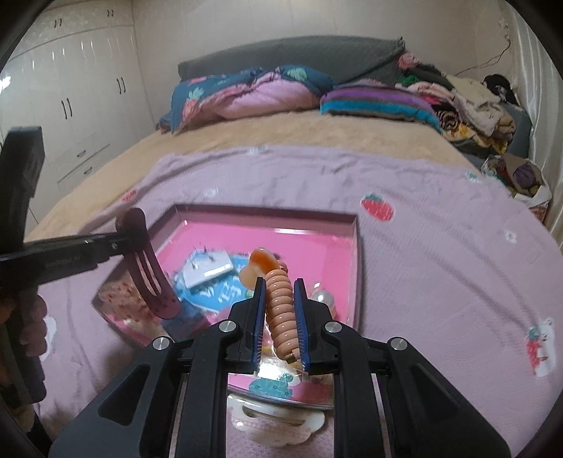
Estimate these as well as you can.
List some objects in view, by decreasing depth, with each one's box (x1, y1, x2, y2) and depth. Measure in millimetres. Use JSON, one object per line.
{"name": "gray headboard", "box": [178, 36, 405, 84], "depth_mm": 1294}
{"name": "striped pillow", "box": [320, 80, 442, 134], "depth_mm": 819}
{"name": "pink storage box", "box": [94, 205, 361, 409], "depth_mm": 279}
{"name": "small white box", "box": [183, 251, 234, 289], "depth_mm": 255}
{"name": "blue plastic packet", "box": [172, 252, 248, 313], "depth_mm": 235}

